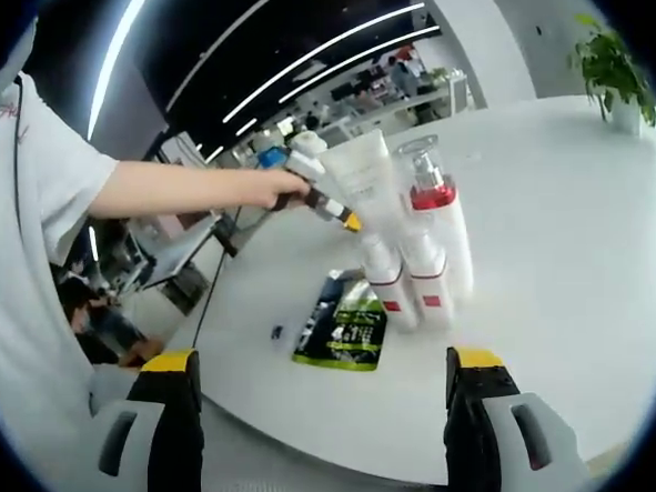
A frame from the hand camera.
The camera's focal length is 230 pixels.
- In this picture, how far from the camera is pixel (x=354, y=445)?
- 15.0 centimetres
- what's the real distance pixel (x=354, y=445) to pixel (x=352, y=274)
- 23.9 centimetres
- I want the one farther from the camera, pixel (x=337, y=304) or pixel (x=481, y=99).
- pixel (x=481, y=99)
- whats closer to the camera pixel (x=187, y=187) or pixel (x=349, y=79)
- pixel (x=187, y=187)
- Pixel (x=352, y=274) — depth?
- 34.8 centimetres
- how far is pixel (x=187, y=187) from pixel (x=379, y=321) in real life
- 30.8 centimetres
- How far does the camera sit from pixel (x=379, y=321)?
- 25.4 centimetres
